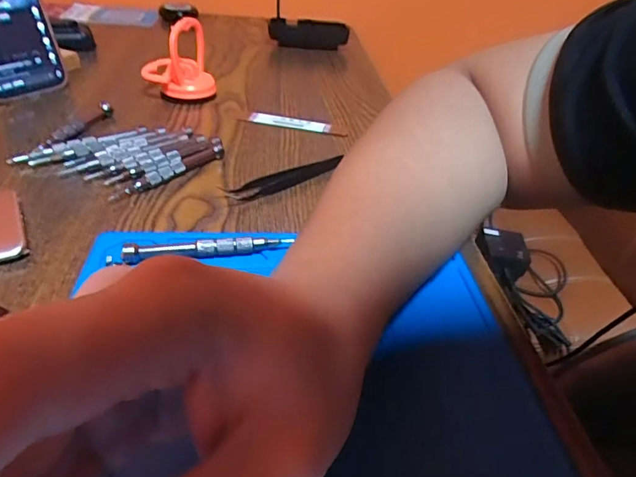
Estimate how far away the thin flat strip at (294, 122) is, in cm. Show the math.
Opposite edges: (247, 116), (346, 131)
Real size ≈ 9.5 cm
Apparent size = √((346 - 247)² + (131 - 116)²) = 100 px
Focal length ≈ 460 px
Distance = focal length · real size / apparent size = 460 · 9.5 / 100 = 43.7 cm
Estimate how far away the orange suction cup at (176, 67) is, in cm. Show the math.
Opposite edges: (186, 16), (186, 102)
Real size ≈ 8.5 cm
Apparent size = 102 - 16 = 86 px
Distance = focal length · real size / apparent size = 460 · 8.5 / 86 = 45.5 cm
